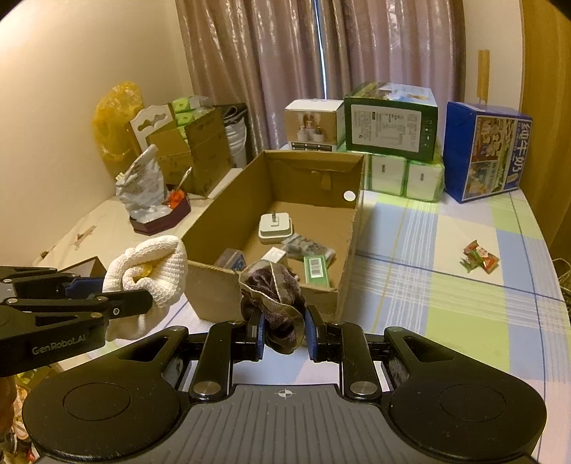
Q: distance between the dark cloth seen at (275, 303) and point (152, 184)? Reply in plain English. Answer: Measured in 3D, the distance from the dark cloth seen at (275, 303) to point (152, 184) is 1226 mm.
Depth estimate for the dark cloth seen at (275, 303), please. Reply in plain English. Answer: The dark cloth seen at (275, 303) has a depth from the camera of 127 mm.
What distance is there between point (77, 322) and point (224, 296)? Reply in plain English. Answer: distance from point (77, 322) to point (224, 296) is roughly 220 mm
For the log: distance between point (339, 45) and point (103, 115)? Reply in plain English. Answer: As the crow flies, point (339, 45) to point (103, 115) is 1386 mm.
